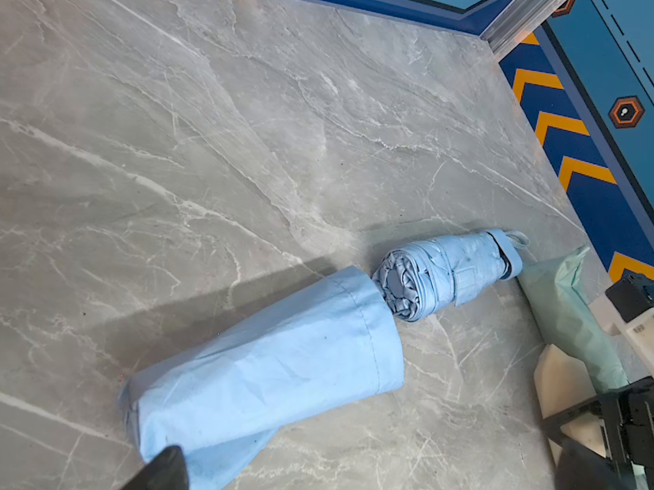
Prompt: What distance separates the spot at [71, 235] from the camera?
Response: about 0.246 m

Prompt: Between the spot at [458, 271] and the spot at [631, 252], what's closest to the camera?
Response: the spot at [458, 271]

Prompt: What's the distance from my viewpoint to the spot at [8, 301]?
Response: about 0.222 m

Prompt: What's nearer the camera in this picture, the spot at [413, 341] or the spot at [127, 242]?
Response: the spot at [127, 242]

Prompt: What is the distance between the camera and the spot at [414, 30]?
Response: about 0.526 m

Prompt: Based on this photo, what's the distance between the spot at [127, 242] and the spot at [413, 341]?
Response: about 0.217 m

Prompt: What is the direct line distance between the spot at [71, 235] and the spot at [414, 30]?
Response: about 0.461 m

